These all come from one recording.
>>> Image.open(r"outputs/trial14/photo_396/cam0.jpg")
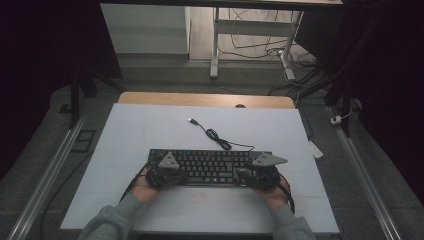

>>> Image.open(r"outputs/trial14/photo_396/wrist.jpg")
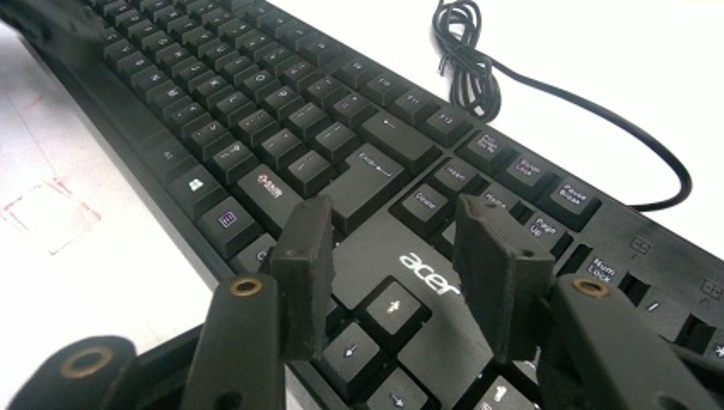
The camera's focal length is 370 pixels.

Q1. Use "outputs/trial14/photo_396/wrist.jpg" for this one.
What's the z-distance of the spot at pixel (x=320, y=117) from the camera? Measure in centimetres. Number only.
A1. 17

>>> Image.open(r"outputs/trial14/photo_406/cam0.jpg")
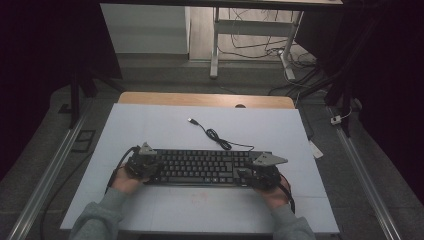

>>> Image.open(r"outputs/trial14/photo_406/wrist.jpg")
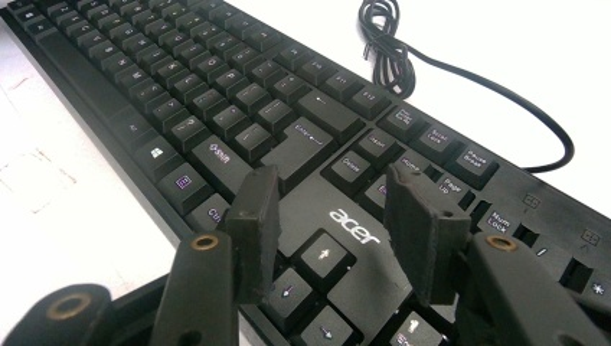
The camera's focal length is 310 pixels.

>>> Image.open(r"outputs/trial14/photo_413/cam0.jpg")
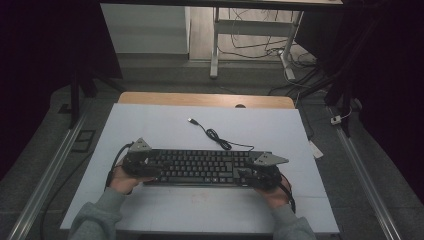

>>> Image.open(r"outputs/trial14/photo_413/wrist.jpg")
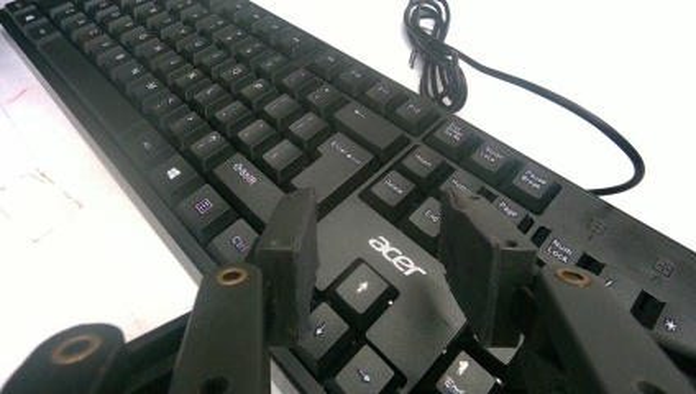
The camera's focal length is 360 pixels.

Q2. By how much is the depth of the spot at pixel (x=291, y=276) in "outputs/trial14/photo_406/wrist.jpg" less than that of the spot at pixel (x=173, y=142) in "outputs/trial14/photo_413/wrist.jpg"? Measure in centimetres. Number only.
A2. 5

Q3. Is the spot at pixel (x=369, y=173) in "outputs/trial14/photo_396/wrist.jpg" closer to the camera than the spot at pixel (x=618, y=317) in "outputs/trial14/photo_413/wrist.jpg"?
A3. No.

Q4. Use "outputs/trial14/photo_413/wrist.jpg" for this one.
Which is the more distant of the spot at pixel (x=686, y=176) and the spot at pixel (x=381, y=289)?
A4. spot at pixel (x=686, y=176)

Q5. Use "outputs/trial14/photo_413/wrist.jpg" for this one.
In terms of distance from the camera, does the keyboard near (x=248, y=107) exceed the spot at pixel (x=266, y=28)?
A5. No.

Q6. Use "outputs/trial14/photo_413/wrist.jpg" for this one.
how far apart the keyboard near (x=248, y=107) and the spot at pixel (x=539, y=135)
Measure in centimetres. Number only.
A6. 15

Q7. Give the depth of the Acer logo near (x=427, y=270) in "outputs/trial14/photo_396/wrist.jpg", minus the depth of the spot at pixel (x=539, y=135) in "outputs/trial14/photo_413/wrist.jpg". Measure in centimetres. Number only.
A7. -6

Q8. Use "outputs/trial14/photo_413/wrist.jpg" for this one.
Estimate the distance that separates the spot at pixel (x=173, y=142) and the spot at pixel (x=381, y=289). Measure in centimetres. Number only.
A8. 12

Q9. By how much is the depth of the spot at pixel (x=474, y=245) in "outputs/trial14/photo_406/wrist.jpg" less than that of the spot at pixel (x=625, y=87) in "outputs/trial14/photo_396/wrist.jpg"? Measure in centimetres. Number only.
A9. 15

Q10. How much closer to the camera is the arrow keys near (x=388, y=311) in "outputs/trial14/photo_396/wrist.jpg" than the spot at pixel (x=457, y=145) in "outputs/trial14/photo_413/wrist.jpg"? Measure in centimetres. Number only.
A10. 3

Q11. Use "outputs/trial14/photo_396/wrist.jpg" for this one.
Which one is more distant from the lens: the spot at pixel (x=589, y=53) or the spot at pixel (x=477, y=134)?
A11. spot at pixel (x=589, y=53)

